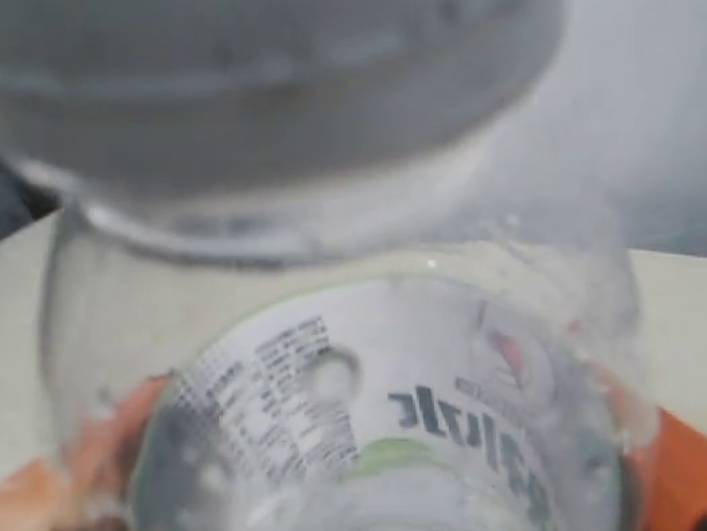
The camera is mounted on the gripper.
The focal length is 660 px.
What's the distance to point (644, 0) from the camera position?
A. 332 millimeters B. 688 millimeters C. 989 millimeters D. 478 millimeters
D. 478 millimeters
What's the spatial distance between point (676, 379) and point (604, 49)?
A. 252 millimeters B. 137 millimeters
A. 252 millimeters
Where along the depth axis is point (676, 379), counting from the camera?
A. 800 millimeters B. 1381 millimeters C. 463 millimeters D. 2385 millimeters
C. 463 millimeters
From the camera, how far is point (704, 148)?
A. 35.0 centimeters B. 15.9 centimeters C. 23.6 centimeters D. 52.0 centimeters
D. 52.0 centimeters
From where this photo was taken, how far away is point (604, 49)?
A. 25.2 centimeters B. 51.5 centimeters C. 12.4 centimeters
B. 51.5 centimeters
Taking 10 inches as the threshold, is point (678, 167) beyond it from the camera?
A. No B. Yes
B. Yes
